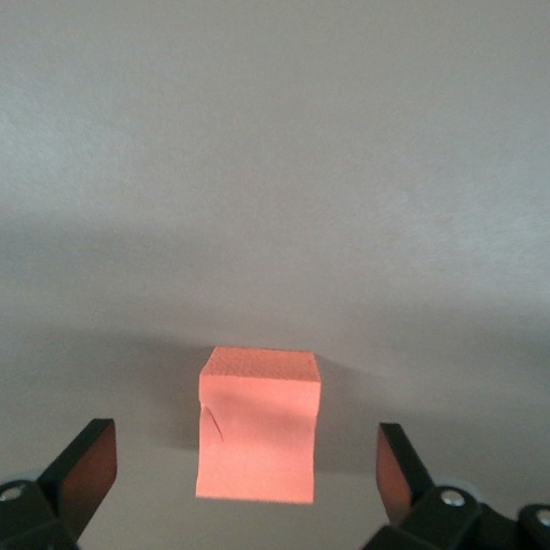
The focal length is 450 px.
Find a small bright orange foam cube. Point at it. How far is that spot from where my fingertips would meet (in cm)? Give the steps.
Where the fingertips would meet: at (247, 447), depth ≈ 16.4 cm
Small bright orange foam cube: at (258, 425), depth ≈ 21.3 cm
Ahead = object depth − fingertip depth = 21.3 − 16.4 = 4.9 cm
Right of the fingertips ≈ 0.2 cm
Down from the fingertips ≈ 0.8 cm
Distance = √(ahead² + right² + down²) = √(4.9² + 0.2² + 0.8²) = 5.0 cm
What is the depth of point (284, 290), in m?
0.26
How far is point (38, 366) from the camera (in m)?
0.27
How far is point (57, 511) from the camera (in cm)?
11.2
